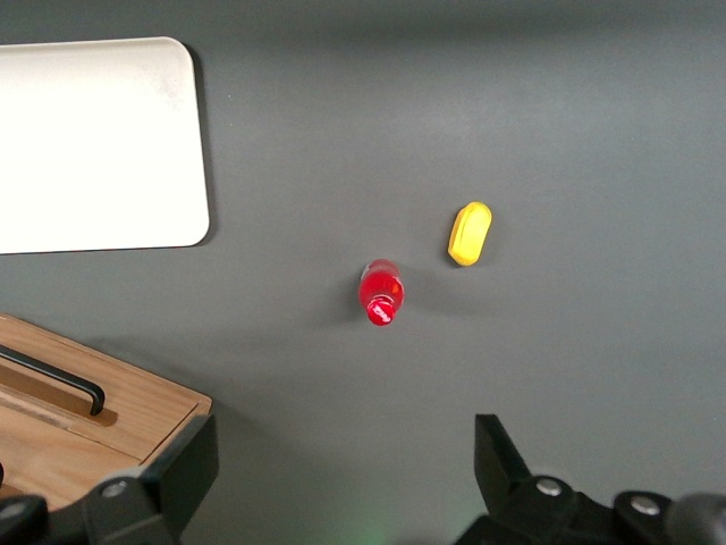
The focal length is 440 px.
- Which would the camera see as farther away: the coke bottle located at (382, 291) or the tray located at (96, 141)?
- As for the coke bottle located at (382, 291) and the tray located at (96, 141), the farther away is the tray.
- Are the camera and the surface at (498, 63) separated by more than 100 centimetres? Return a boolean.
- False
- Which of these is closer to the viewer: the surface at (264, 374) or the surface at (351, 26)?
- Out of the surface at (264, 374) and the surface at (351, 26), closest to the camera is the surface at (351, 26).
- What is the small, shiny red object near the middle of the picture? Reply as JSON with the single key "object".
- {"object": "bottle"}
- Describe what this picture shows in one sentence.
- A small red bottle and a small yellow object lie on a grey surface, with a white tray at the upper left, a wooden box with black handles at the lower left, and black gripper parts along the bottom edge.
- How far away does the surface at (27, 199) sit from the point where this was shot?
- From the lens, the surface at (27, 199) is about 60.0 centimetres away.
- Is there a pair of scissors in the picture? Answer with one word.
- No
